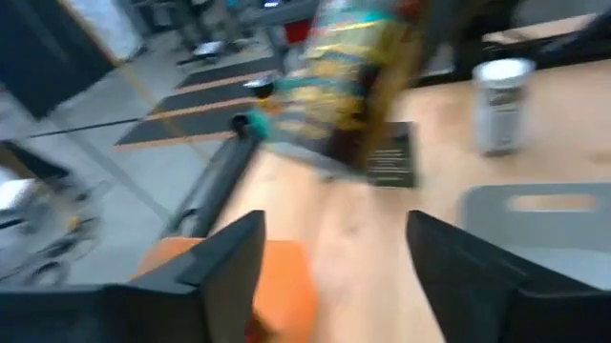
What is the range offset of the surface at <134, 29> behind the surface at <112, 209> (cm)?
280.8 cm
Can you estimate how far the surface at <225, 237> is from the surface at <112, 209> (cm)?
248.8 cm
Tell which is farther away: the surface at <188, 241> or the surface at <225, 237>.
the surface at <188, 241>
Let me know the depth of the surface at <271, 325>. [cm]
26.6 cm
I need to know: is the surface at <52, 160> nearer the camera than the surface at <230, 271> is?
no
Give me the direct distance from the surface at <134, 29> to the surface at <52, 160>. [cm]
336.8 cm
